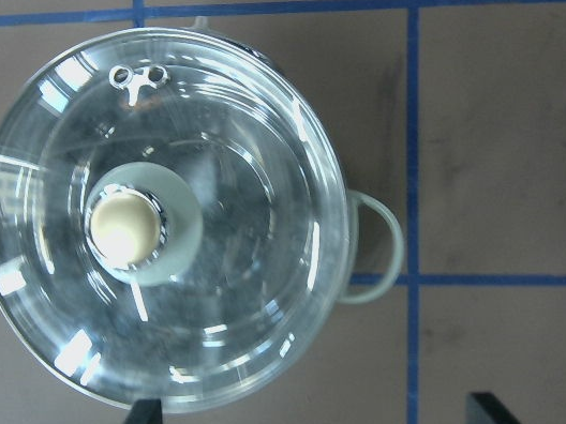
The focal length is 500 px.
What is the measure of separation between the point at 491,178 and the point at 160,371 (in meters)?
0.32

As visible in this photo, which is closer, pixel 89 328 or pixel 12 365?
pixel 89 328

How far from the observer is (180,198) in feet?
0.91

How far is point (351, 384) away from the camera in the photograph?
0.45m

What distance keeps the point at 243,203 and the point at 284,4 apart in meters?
0.19

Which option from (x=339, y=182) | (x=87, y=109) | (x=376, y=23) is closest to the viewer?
(x=339, y=182)

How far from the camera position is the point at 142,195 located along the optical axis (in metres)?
0.25

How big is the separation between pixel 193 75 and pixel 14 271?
0.589 ft

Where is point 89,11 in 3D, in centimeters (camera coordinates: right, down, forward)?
(-17.6, -18.3, 45.1)

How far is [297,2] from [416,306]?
11.39 inches

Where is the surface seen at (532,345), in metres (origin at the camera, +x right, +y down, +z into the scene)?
(0.221, 0.118, 0.438)

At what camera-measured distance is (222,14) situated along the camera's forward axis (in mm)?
443

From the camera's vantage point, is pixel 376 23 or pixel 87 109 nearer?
pixel 87 109

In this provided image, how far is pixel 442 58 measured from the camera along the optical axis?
431 mm

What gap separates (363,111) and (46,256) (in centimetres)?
28.2

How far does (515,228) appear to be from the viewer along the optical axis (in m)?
0.43

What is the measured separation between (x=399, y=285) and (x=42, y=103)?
320mm

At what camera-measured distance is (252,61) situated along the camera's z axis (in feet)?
1.02

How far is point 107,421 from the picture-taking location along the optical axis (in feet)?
1.54

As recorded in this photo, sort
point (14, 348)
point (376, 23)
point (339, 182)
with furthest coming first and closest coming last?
1. point (14, 348)
2. point (376, 23)
3. point (339, 182)

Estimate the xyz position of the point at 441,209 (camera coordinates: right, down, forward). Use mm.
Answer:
(139, -2, 438)

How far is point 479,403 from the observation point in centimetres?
13.6

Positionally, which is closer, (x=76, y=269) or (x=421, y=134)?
(x=76, y=269)
